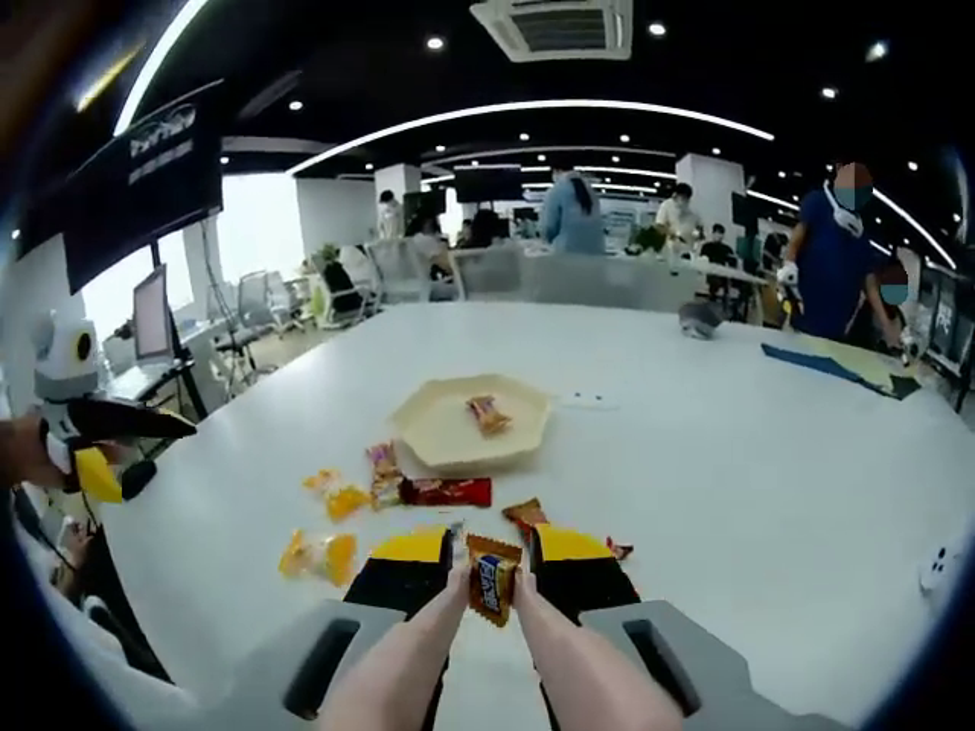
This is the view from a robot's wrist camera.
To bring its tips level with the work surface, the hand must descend 15 cm.
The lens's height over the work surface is 25 cm.
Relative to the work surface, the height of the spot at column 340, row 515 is 0 cm.
